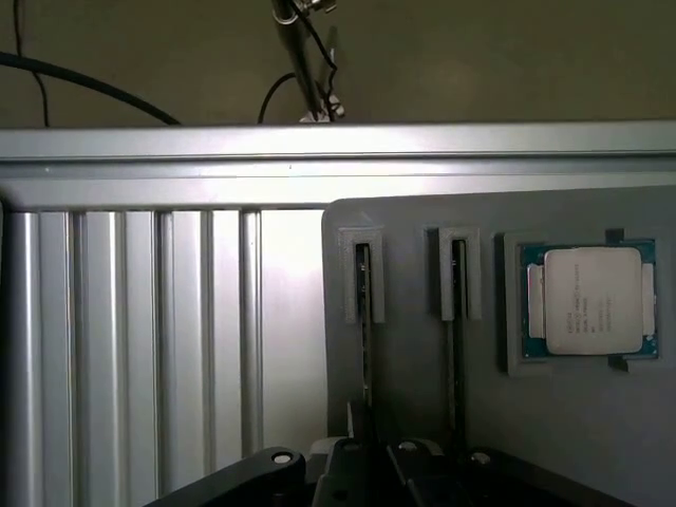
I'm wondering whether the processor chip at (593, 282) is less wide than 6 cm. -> yes
